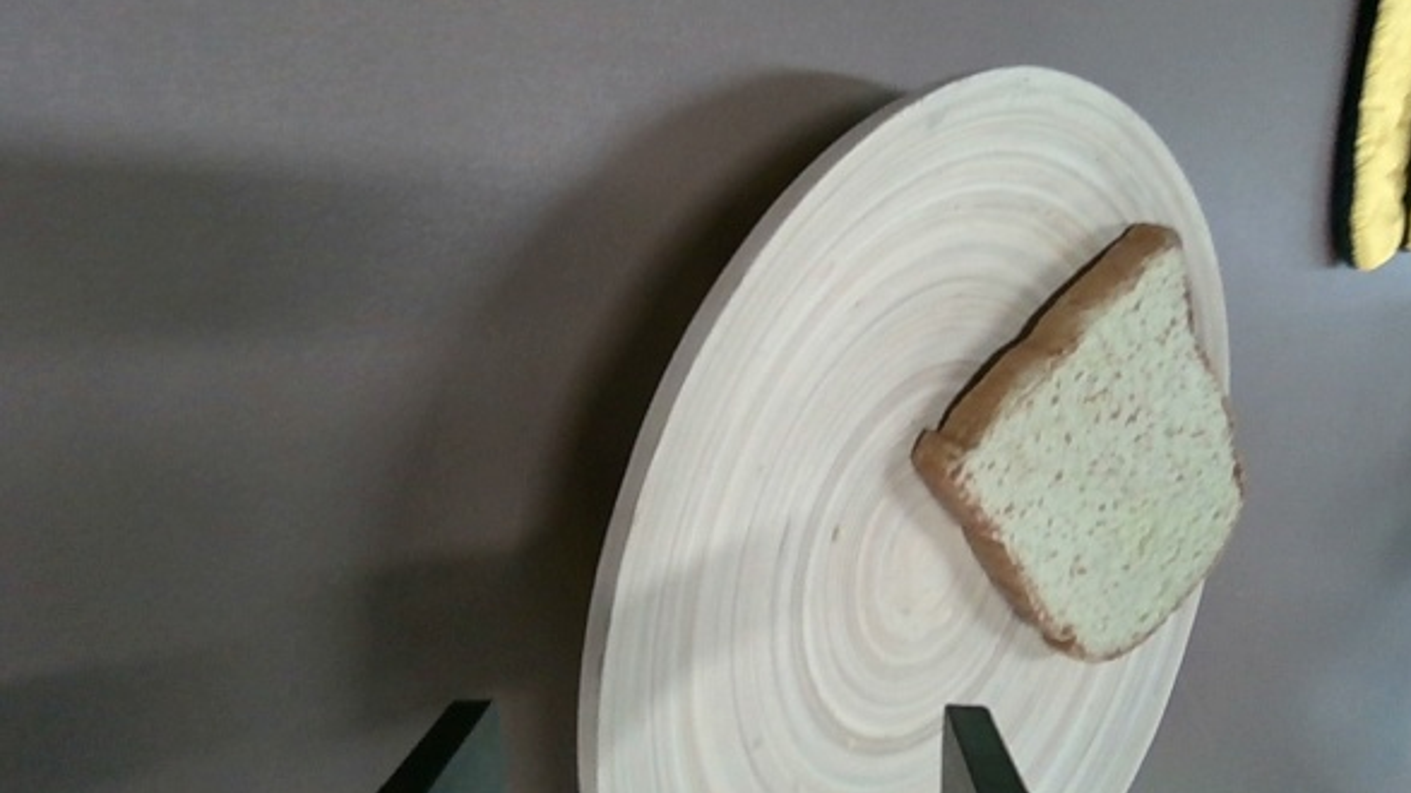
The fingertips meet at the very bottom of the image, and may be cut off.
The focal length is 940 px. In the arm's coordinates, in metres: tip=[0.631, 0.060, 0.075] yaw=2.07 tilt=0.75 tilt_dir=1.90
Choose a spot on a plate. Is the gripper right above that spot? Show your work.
Plate: pixel (794, 604)
Going straight down, the gripper lands at: (602, 698)
Offset right in the picture ≈ 0.082 m
Offset up in the picture ≈ -0.012 m (measured in the arm's xy plane; from this camera angle, the point appears above the landing spot)
Picture right, in the arm's axes = (cos(yaw), sin(yaw)) = (cos(2.07), sin(2.07)) = (-0.479, 0.878)
Picture up, in the arm's axes = (-sin(yaw), cos(yaw)) = (-0.878, -0.479)
Move = offset right × picture right + offset up × picture up = 0.082 × (-0.479, 0.878) + (-0.012) × (-0.878, -0.479) = (-0.029, 0.078) m
Target = tip + move = (0.631, 0.060) + (-0.029, 0.078) = (0.602, 0.138) m
Length of the move = √((-0.029)² + 0.078²) = 0.083 m
Lined up (within 0.02 m)? 0.083 ≥ 0.02, so no
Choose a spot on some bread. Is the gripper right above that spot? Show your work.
Bread: pixel (1082, 464)
Going straight down, the gripper lands at: (602, 698)
Offset right in the picture ≈ 0.192 m
Offset up in the picture ≈ 0.015 m
Picture right, in the arm's axes = (cos(yaw), sin(yaw)) = (cos(2.07), sin(2.07)) = (-0.479, 0.878)
Picture up, in the arm's axes = (-sin(yaw), cos(yaw)) = (-0.878, -0.479)
Move = offset right × picture right + offset up × picture up = 0.192 × (-0.479, 0.878) + 0.015 × (-0.878, -0.479) = (-0.105, 0.161) m
Target = tip + move = (0.631, 0.060) + (-0.105, 0.161) = (0.526, 0.221) m
Length of the move = √((-0.105)² + 0.161²) = 0.192 m
Lined up (within 0.02 m)? 0.192 ≥ 0.02, so no
